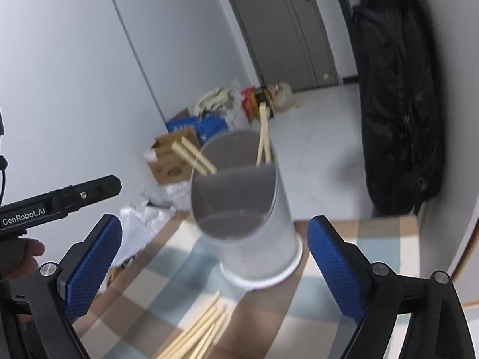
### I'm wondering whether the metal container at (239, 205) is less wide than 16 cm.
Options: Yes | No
Yes

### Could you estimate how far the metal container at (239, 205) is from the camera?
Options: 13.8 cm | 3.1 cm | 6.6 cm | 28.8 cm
28.8 cm

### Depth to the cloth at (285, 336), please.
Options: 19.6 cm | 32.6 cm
19.6 cm

